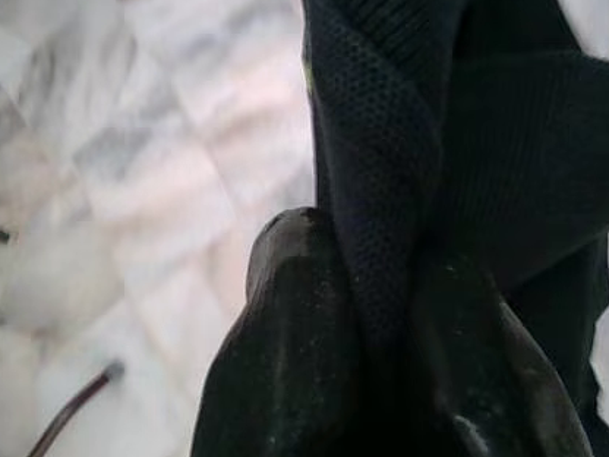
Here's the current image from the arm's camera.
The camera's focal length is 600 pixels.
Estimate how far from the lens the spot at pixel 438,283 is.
65 millimeters

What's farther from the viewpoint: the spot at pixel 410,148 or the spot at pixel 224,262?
The spot at pixel 224,262

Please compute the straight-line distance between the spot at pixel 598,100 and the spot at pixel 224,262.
882 millimeters

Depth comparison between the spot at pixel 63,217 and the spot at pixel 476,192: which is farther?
The spot at pixel 63,217

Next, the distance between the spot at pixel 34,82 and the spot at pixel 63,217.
323 millimeters

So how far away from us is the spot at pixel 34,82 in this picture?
1224 millimeters

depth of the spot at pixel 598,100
95 millimeters

